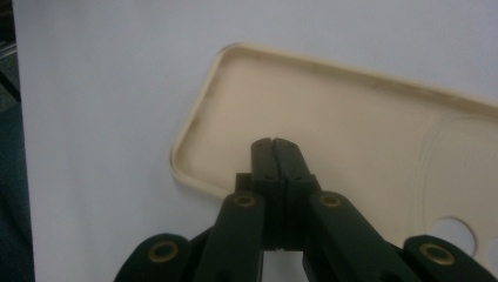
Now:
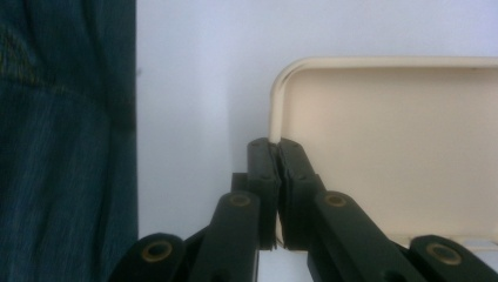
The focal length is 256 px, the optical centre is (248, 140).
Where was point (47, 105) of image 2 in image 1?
out of view
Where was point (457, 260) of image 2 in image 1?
on the gripper
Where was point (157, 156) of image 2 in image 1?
out of view
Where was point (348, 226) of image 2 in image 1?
on the gripper
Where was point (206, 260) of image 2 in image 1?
on the gripper
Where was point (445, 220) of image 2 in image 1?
out of view
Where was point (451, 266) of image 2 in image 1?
on the gripper
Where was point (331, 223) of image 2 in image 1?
on the gripper
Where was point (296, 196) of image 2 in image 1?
on the gripper
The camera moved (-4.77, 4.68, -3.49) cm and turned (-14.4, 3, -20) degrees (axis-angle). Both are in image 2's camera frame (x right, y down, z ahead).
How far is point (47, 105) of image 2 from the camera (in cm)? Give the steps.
Same point in image 1: out of view, so can't triangulate
Depth: about 19.1 cm
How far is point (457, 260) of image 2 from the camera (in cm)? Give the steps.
Same point in image 1: it moves with the camera, so can't triangulate
Depth: about 5.3 cm
